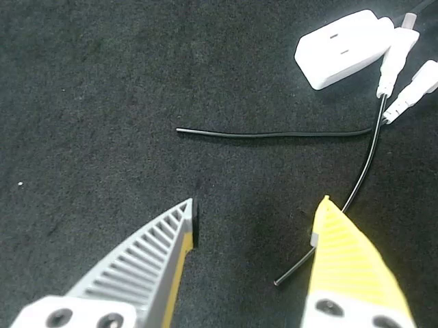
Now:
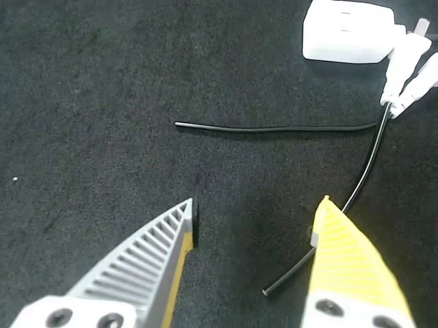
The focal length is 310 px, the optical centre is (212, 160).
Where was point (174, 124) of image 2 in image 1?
[175, 130]
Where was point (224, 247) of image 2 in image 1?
[224, 250]
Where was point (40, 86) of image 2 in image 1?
[44, 93]
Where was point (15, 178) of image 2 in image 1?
[20, 183]
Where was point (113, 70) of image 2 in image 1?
[116, 77]
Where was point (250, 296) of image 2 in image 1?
[249, 298]
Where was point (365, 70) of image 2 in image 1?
[360, 78]
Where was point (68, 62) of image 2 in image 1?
[72, 70]
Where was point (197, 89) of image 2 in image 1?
[198, 96]
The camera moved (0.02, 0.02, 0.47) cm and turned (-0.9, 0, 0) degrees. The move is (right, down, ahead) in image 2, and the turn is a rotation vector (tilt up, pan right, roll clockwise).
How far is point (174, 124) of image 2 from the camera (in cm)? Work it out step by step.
In image 1: (175, 130)
Lens distortion: small
Corrected for the turn = (175, 130) rotated by (0.9, 0, 0) degrees = (175, 125)
Parallax in x = 175 - 174 = 1 px, too small to triangulate
Depth ≈ 18.4 cm
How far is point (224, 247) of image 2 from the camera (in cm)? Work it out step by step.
In image 1: (224, 250)
Lens distortion: small
Corrected for the turn = (224, 250) rotated by (0.9, 0, 0) degrees = (224, 245)
Parallax in y = 245 - 247 = -2 px, too small to triangulate
Depth ≈ 16.8 cm
